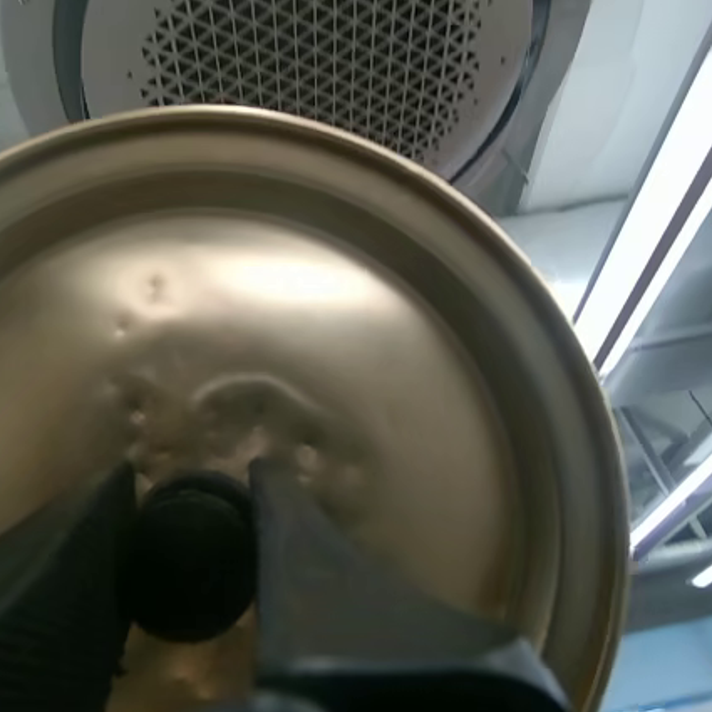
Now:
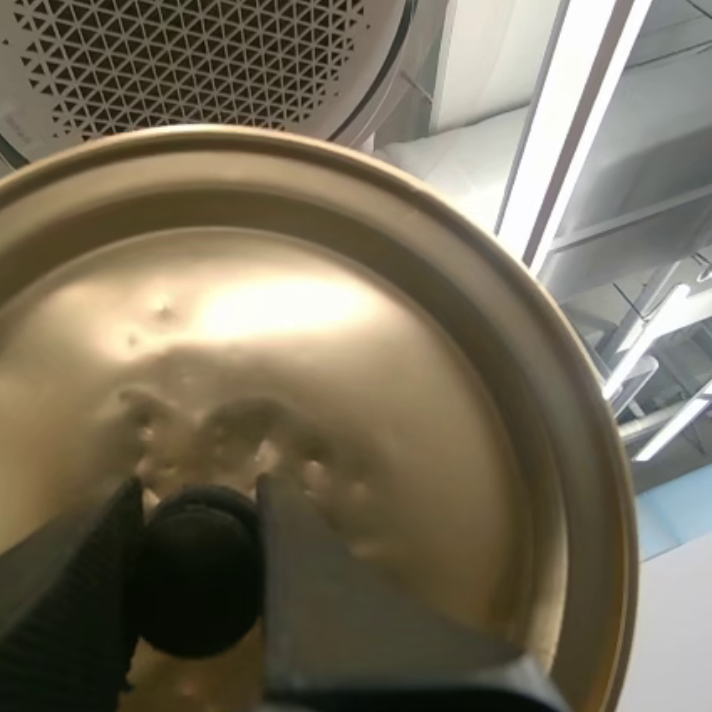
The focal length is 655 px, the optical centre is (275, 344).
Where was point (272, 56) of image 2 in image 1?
[377, 116]
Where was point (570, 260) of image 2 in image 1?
[646, 361]
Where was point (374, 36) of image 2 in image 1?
[480, 111]
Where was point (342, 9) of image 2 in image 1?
[453, 81]
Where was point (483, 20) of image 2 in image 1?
[591, 110]
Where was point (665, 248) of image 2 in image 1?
out of view
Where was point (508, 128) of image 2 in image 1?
[601, 218]
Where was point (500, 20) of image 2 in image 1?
[608, 112]
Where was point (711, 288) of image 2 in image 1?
out of view
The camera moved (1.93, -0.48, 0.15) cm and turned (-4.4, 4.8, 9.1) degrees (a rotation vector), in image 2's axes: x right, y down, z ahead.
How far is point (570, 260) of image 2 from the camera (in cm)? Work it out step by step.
Same point in image 1: (646, 361)
Lens distortion: small
With the camera's turn undone = (646, 361) rotated by (4.4, -4.8, -9.1) degrees = (572, 259)
Disparity in x = 572 − 570 = 2 px, too small to triangulate
Depth ≈ 289.7 cm
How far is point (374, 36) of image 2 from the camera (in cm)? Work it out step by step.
Same point in image 1: (480, 111)
Lens distortion: small
With the camera's turn undone = (480, 111) rotated by (4.4, -4.8, -9.1) degrees = (383, 32)
Disparity in x = 383 − 374 = 9 px, too small to triangulate
Depth ≈ 129.6 cm
